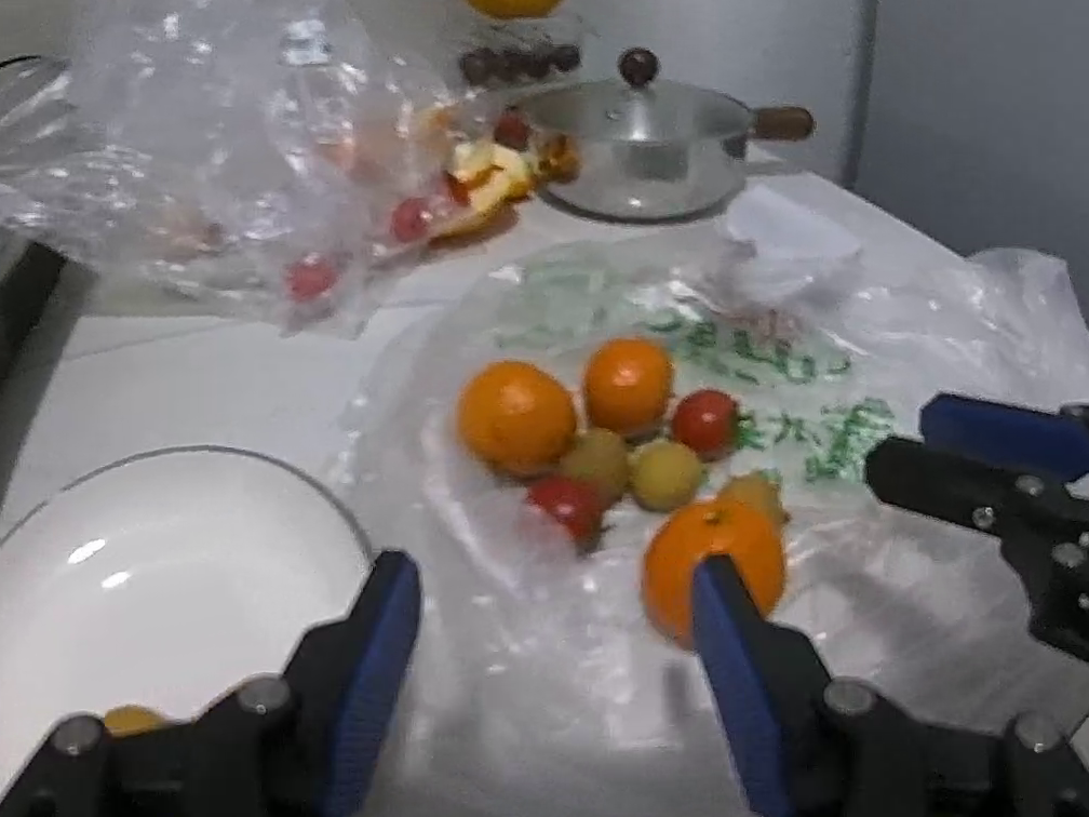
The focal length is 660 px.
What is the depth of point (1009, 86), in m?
0.42
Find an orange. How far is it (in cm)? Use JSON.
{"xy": [514, 411], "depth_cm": 22.9}
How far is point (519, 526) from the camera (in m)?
0.20
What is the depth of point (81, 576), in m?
0.20
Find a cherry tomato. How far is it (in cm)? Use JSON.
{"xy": [568, 504], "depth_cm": 21.5}
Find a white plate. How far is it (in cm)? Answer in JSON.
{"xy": [178, 572], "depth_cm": 21.1}
